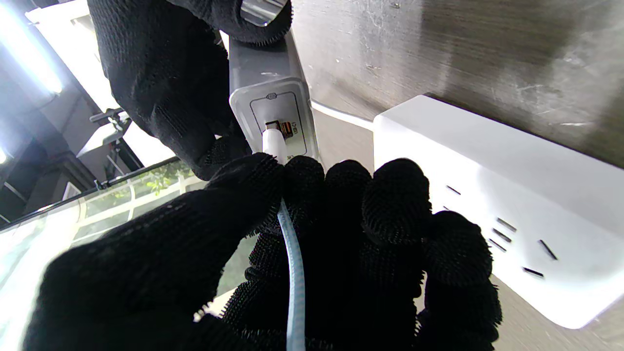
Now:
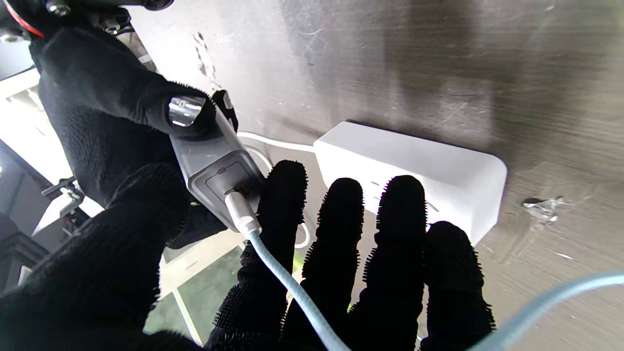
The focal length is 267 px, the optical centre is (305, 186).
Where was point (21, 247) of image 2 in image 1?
[69, 164]
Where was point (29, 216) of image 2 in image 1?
[77, 138]
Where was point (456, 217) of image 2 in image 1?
[582, 272]
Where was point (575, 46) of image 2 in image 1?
out of view
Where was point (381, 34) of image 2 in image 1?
out of view
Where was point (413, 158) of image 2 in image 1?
[530, 166]
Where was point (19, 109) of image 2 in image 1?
[81, 33]
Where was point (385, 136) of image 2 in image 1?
[483, 125]
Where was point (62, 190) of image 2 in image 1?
[109, 119]
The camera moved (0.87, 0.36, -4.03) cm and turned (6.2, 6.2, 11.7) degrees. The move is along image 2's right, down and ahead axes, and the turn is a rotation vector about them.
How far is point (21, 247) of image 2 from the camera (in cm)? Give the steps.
In image 1: (69, 164)
Lens distortion: too large to triangulate
Estimated depth: about 229.5 cm
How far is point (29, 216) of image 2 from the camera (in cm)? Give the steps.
In image 1: (77, 138)
Lens distortion: small
With the camera's turn undone = (77, 138) rotated by (-6.2, -6.2, -11.7) degrees = (20, 219)
Parallax in x = 20 - 29 = -9 px, too small to triangulate
Estimated depth: about 240.0 cm
